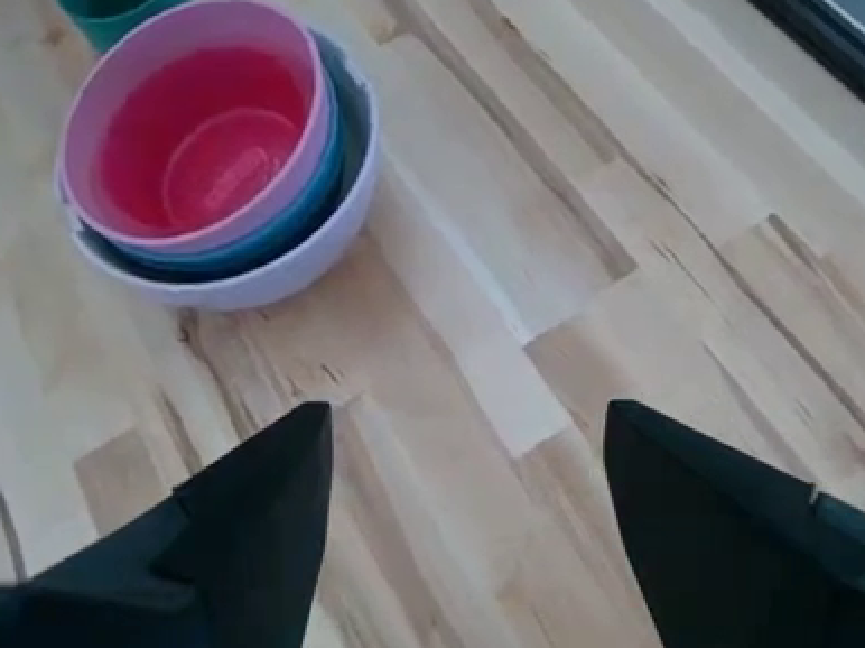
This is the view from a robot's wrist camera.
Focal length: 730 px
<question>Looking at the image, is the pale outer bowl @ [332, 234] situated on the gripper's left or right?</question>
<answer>left</answer>
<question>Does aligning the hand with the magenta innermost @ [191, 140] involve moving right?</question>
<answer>no</answer>
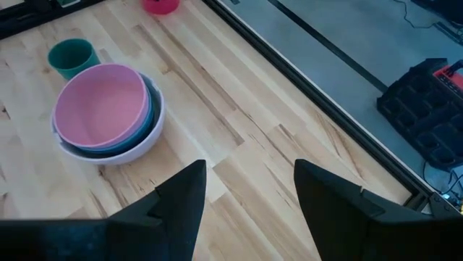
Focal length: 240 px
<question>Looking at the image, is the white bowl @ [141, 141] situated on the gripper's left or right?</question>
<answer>left</answer>
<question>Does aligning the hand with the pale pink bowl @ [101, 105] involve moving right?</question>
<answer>no</answer>
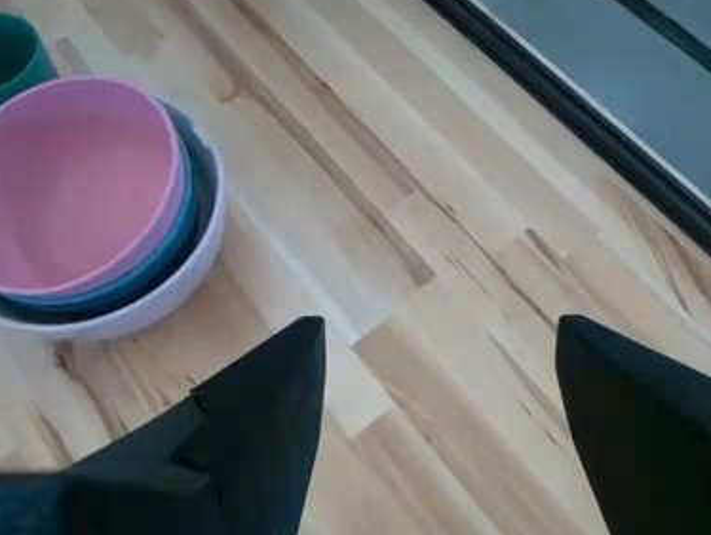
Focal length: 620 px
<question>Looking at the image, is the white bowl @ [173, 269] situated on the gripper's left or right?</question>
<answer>left</answer>
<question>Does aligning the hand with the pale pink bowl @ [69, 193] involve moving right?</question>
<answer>no</answer>
